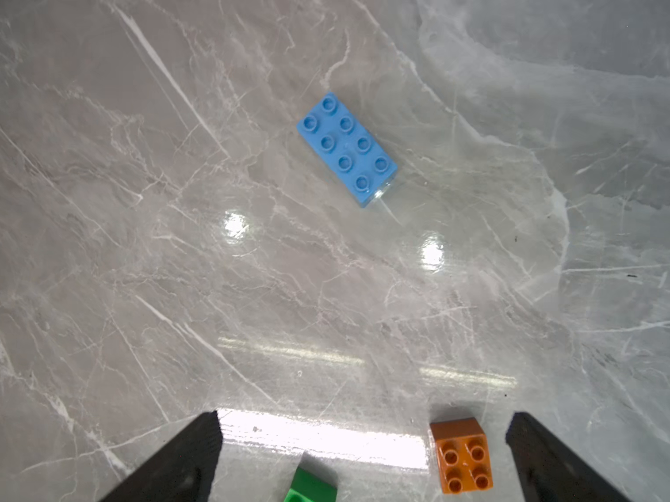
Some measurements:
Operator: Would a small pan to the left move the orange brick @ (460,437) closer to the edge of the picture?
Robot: yes
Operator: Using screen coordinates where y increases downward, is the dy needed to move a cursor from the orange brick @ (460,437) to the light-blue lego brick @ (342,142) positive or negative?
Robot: negative
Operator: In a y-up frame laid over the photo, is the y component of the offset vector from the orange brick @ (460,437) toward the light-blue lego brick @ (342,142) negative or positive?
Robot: positive
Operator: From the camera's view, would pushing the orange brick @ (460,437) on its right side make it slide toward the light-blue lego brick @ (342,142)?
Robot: yes
